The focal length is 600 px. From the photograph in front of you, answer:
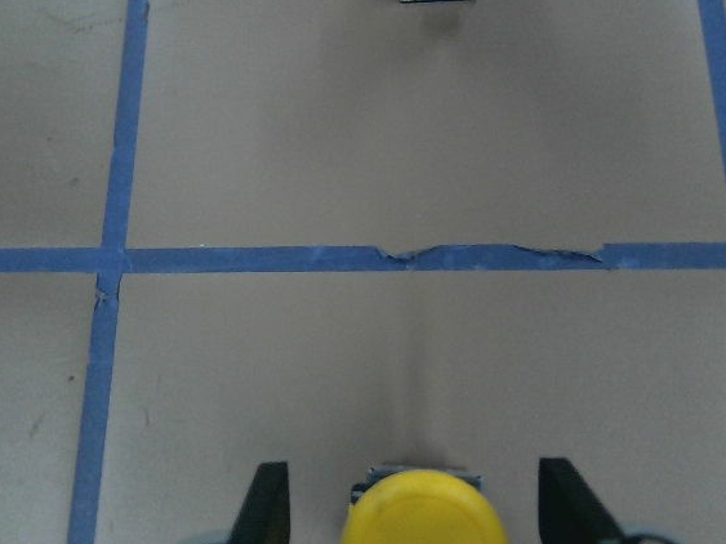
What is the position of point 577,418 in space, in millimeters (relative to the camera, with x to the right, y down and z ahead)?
(74, 51, 206)

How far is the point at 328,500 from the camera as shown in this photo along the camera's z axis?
0.684 feet

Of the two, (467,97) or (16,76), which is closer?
(467,97)

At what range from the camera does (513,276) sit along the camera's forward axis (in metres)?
0.22

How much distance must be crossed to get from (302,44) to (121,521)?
0.20m

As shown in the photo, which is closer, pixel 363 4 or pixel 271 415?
pixel 271 415

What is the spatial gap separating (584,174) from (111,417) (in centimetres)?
19.8

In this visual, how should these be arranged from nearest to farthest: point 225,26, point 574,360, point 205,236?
1. point 574,360
2. point 205,236
3. point 225,26

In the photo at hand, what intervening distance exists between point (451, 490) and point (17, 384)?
0.18 meters

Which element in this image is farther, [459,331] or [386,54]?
[386,54]

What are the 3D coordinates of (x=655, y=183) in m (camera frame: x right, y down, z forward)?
(0.109, -0.033, 0.222)

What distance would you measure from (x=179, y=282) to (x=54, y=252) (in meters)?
0.05

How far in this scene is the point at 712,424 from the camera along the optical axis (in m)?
0.20

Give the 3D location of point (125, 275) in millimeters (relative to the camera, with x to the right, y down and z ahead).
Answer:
(-92, 1, 234)

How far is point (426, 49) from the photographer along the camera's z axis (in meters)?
0.24

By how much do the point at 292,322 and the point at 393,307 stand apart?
3.8 centimetres

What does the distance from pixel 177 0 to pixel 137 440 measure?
18.3 centimetres

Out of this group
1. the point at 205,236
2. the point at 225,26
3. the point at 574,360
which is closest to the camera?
the point at 574,360

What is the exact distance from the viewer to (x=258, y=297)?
22.7 centimetres

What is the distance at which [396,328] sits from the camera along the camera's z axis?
0.22m

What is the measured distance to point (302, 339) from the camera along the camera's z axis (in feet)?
0.73

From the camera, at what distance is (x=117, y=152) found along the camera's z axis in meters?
0.25

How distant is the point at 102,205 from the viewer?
242 mm
